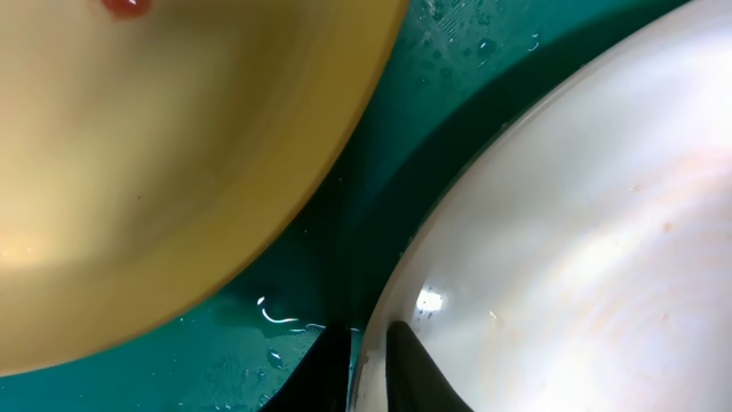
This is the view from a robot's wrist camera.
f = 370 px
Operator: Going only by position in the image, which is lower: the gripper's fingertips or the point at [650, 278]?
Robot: The gripper's fingertips.
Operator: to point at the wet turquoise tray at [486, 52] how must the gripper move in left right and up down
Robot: Right 2.6 cm, up 6.7 cm.
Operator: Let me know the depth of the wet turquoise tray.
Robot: About 7.7 cm.
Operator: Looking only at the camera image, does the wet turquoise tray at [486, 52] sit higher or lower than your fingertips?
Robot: Higher.
